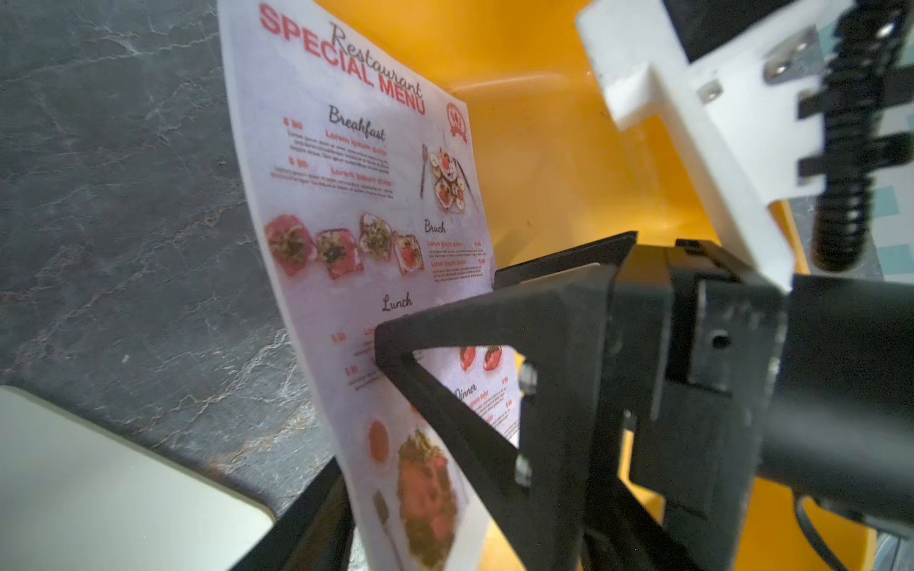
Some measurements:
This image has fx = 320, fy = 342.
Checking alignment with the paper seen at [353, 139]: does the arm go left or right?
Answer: It's left for the paper seen at [353, 139].
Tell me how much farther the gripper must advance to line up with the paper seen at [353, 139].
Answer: About 7.0 cm.
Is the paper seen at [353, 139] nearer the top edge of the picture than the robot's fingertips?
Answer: Yes.
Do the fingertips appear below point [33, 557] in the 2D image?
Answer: No.
